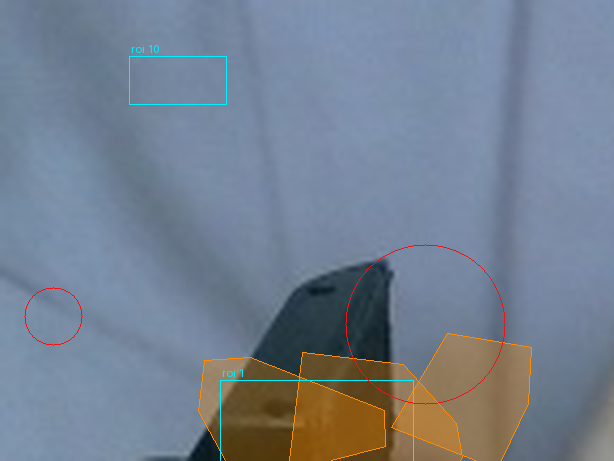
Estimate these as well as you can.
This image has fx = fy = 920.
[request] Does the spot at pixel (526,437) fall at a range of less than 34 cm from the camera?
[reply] Yep.
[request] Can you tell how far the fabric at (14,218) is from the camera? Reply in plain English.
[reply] From the viewpoint of this photo, the fabric at (14,218) is 19 cm away.
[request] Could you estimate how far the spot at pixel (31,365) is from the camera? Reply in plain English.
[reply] The spot at pixel (31,365) is at a depth of 17 cm.
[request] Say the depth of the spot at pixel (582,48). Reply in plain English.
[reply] Along the camera's viewing axis, the spot at pixel (582,48) is 20 cm out.
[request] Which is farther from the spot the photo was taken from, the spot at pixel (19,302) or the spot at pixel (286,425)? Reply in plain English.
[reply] Looking at the spot at pixel (19,302) and the spot at pixel (286,425), the one further back is the spot at pixel (19,302).
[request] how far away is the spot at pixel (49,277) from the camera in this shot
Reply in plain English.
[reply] From the viewpoint of this photo, the spot at pixel (49,277) is 18 cm away.
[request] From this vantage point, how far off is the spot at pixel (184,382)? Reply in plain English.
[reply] The range from the camera to the spot at pixel (184,382) is 16 cm.
